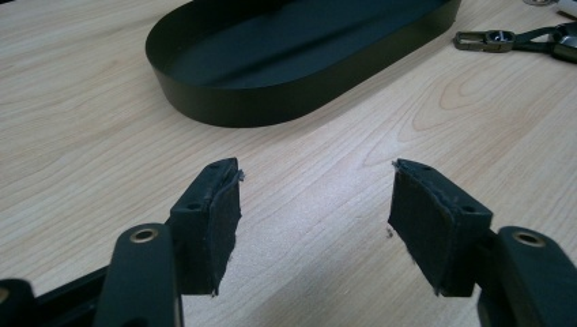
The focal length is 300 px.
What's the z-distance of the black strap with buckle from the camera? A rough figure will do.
22 centimetres
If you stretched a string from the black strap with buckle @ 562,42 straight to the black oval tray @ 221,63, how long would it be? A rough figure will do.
26 centimetres
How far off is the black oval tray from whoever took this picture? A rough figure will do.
24 centimetres
